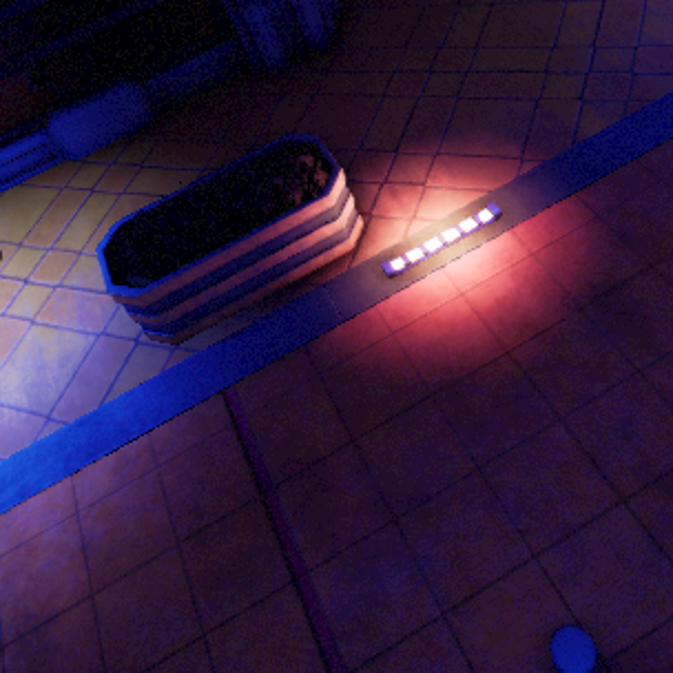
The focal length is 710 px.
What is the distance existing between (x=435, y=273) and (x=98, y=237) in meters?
3.84

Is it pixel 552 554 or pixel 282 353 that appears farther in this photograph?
pixel 282 353

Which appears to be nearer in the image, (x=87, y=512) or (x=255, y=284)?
(x=87, y=512)

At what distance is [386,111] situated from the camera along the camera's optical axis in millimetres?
7628

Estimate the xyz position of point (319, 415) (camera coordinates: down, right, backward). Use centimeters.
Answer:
(59, -11, -584)

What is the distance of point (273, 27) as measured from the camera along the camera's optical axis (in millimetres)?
8195

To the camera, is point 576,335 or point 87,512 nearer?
point 576,335

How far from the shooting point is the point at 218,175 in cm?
624

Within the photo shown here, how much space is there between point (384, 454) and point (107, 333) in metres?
3.11

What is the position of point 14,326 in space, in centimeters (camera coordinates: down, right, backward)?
(-16, -323, -743)

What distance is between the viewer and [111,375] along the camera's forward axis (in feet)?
22.0

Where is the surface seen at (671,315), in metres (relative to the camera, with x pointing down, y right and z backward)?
(-0.18, 2.62, -5.37)

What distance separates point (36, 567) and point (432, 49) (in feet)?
21.5

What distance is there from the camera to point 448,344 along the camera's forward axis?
5.83 metres

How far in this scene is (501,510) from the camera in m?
5.02

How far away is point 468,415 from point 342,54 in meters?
5.18

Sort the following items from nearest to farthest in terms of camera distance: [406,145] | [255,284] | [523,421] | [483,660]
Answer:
[483,660], [523,421], [255,284], [406,145]

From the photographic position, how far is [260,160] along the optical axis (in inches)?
260

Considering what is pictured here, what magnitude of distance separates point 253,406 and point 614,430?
2.85 m

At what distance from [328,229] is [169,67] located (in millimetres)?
3852

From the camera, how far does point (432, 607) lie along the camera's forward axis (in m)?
4.84

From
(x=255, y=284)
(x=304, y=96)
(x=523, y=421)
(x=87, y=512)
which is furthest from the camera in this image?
(x=304, y=96)

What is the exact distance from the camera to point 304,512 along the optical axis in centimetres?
545
